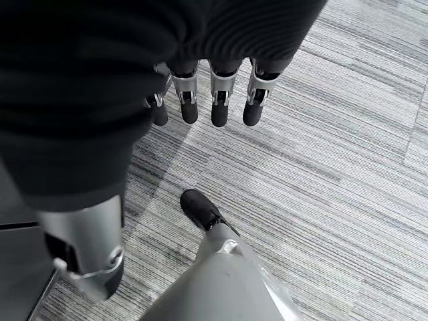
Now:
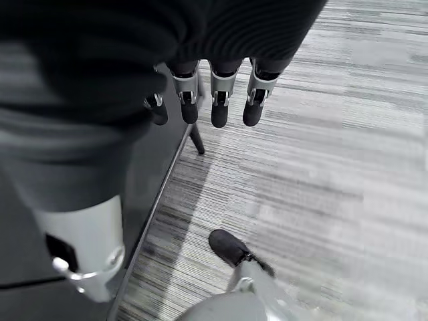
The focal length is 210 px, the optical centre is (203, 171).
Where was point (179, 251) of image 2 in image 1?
[146, 206]
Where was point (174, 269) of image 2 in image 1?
[138, 223]
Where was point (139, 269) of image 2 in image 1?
hidden
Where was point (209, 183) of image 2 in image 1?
[190, 140]
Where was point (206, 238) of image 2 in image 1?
[178, 197]
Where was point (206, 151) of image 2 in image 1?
hidden
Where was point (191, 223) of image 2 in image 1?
[163, 179]
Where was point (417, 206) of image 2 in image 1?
[387, 193]
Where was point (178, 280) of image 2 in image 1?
[141, 234]
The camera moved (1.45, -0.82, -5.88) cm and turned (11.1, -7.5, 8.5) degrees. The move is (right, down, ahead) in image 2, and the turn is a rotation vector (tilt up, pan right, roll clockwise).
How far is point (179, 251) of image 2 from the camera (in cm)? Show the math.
In image 1: (146, 206)
Lens distortion: small
With the camera's turn undone = (146, 206) rotated by (-11.1, 7.5, -8.5) degrees = (181, 255)
Parallax in y = 255 − 251 = 4 px, too small to triangulate
Depth ≈ 60.9 cm
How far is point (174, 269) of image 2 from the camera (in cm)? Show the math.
In image 1: (138, 223)
Lens distortion: small
With the camera's turn undone = (138, 223) rotated by (-11.1, 7.5, -8.5) degrees = (175, 274)
Parallax in y = 274 − 269 = 5 px, too small to triangulate
Depth ≈ 59.5 cm
